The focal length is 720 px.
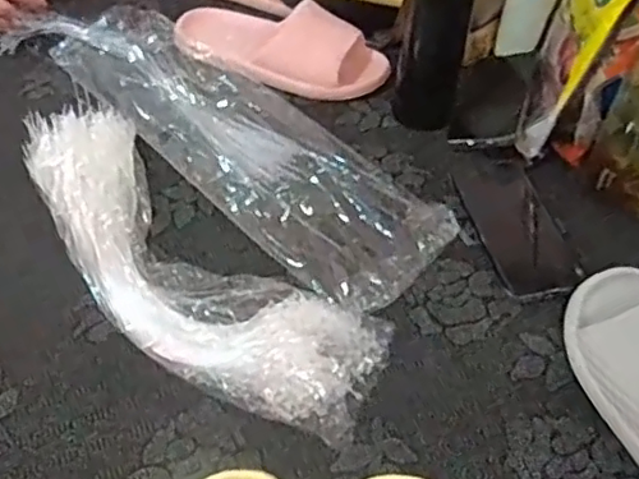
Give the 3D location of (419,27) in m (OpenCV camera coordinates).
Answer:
(0.100, -0.212, 0.707)

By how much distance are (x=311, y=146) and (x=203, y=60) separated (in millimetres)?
181

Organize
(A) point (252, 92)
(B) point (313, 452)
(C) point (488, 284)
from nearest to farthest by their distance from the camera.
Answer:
(B) point (313, 452) → (C) point (488, 284) → (A) point (252, 92)

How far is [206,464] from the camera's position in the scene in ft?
1.729

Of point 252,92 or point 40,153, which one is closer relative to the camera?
point 40,153

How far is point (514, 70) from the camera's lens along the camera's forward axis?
2.826ft

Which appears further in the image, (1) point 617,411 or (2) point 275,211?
(2) point 275,211

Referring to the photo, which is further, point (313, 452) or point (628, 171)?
point (628, 171)

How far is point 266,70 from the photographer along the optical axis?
81.4 cm

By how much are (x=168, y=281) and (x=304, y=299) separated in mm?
118

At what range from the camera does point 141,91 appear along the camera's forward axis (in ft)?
2.520

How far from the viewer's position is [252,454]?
53.3 cm

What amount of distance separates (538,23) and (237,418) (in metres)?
0.559

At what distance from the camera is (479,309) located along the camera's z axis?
24.66 inches

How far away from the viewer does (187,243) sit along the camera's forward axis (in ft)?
2.159

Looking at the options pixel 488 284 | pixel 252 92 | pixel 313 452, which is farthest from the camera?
pixel 252 92

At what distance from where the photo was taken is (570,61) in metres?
0.690

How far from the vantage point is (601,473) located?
53.4 cm

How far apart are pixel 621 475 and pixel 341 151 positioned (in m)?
0.385

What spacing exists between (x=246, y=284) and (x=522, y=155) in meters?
0.333

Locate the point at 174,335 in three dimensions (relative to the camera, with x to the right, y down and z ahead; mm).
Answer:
(-112, 73, 559)

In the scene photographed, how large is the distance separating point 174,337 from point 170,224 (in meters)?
0.147

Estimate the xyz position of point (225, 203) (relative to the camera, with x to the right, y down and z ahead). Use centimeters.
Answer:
(-9.1, -3.5, 68.7)
